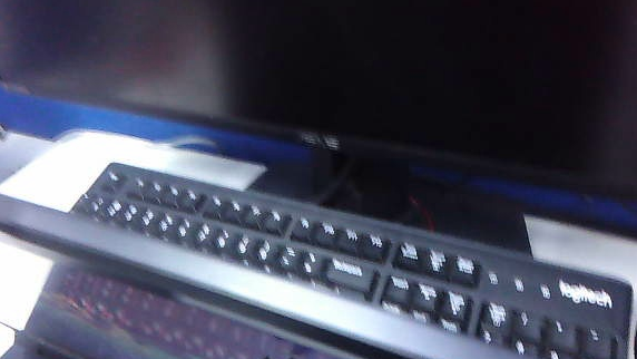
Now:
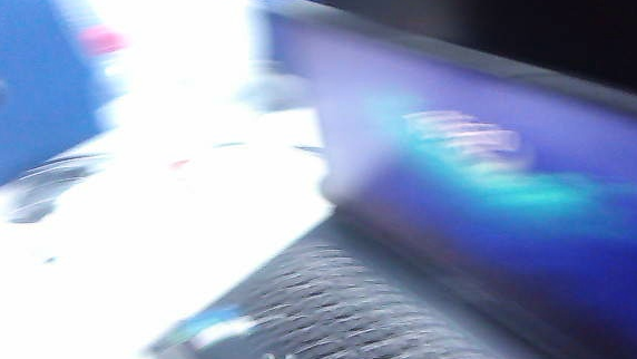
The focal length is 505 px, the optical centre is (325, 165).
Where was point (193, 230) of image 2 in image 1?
out of view
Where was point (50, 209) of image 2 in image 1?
out of view
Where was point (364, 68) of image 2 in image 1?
out of view
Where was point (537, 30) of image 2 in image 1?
[236, 26]
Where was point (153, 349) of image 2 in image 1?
out of view
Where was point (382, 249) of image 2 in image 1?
out of view
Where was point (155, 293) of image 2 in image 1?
out of view
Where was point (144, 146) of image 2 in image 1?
out of view
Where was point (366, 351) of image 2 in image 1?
out of view
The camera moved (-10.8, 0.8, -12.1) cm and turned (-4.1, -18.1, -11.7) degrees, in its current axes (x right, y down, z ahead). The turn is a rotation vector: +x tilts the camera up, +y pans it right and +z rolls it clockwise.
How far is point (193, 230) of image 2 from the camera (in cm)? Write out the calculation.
Match in image 1: out of view, so can't triangulate
Depth ≈ 56.9 cm
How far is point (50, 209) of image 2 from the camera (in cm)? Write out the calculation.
Match in image 1: out of view, so can't triangulate
Depth ≈ 63.6 cm
